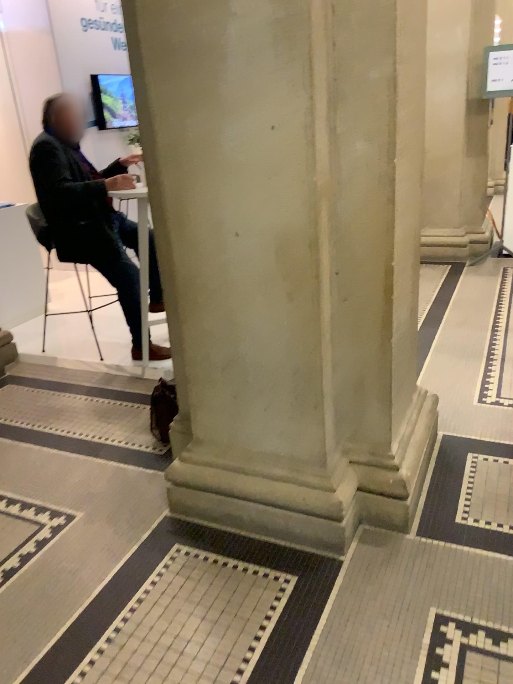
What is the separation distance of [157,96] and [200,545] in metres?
1.55

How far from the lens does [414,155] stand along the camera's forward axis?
6.28 feet

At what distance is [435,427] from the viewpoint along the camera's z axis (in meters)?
2.54

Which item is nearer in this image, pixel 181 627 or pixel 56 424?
pixel 181 627

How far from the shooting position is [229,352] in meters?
1.97

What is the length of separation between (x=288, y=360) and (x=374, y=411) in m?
0.38

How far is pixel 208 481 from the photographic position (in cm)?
214

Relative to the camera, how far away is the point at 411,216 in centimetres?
203

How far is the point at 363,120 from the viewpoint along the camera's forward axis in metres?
1.69

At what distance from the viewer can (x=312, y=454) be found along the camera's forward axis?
198cm

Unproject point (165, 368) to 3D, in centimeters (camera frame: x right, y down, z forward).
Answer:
(-56, 18, 349)

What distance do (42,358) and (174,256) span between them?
7.45 ft

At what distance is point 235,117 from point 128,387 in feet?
6.74

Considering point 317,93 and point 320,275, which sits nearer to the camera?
point 317,93

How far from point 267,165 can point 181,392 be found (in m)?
0.93

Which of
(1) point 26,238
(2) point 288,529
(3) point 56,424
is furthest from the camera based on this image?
(1) point 26,238

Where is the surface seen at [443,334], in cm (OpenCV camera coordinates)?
(122, -4, 374)

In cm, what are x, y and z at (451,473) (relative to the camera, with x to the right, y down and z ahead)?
(80, 55, 235)

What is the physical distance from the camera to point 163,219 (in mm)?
1952

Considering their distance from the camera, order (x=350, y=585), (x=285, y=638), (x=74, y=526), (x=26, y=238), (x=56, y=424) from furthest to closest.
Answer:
(x=26, y=238), (x=56, y=424), (x=74, y=526), (x=350, y=585), (x=285, y=638)

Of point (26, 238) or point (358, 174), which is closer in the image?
point (358, 174)

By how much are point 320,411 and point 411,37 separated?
120 cm

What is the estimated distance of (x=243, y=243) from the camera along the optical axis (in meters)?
1.79
